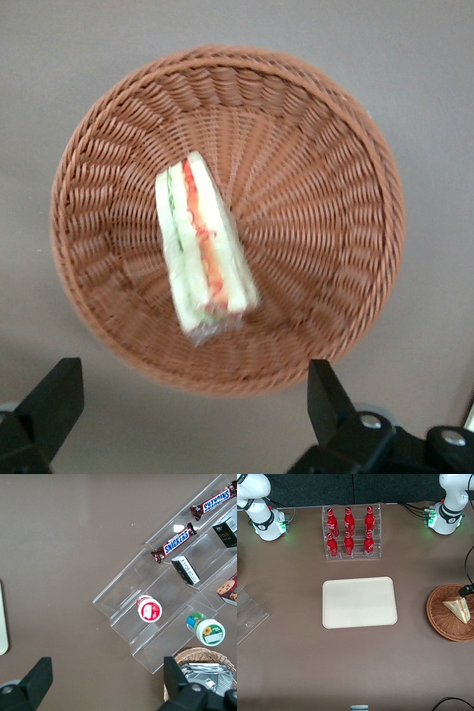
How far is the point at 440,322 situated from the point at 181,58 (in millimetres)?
341

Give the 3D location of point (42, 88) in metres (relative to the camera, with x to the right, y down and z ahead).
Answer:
(-0.181, -0.138, 0.351)

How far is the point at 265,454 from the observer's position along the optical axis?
41.6 cm

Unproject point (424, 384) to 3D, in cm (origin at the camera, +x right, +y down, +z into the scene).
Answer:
(19.2, 15.2, 39.5)

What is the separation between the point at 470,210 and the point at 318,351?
19.4cm

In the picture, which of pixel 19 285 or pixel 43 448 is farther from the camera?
pixel 19 285

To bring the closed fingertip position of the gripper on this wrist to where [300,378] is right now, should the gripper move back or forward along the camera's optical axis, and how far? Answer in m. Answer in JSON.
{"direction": "forward", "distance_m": 0.170}

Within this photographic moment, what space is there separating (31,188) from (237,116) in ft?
0.69

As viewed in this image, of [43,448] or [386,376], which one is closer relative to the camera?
[43,448]

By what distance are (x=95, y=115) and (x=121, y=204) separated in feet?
0.29

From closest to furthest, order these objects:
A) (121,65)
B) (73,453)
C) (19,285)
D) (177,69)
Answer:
(177,69)
(121,65)
(19,285)
(73,453)

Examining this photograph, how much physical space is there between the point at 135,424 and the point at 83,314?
0.16 meters

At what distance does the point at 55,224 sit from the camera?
0.32 meters

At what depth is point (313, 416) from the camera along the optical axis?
135 millimetres

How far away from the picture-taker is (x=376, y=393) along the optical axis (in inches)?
15.69

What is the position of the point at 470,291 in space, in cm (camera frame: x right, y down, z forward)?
(22.7, 5.3, 37.5)

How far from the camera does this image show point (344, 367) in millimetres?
394

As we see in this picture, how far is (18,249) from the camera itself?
0.38 m

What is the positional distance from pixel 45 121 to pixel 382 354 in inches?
15.85

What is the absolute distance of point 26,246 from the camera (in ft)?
1.25

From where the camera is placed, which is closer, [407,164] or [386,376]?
[407,164]

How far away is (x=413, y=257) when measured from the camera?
1.216ft

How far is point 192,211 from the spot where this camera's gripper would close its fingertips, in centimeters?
15.4

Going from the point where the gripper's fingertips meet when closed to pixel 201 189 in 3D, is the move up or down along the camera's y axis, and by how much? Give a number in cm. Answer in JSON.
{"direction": "up", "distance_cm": 9.2}

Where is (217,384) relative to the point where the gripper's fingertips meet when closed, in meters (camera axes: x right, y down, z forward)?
(-0.001, 0.079, 0.182)

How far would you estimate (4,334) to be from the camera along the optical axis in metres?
0.40

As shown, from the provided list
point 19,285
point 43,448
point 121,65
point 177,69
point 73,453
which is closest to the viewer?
point 43,448
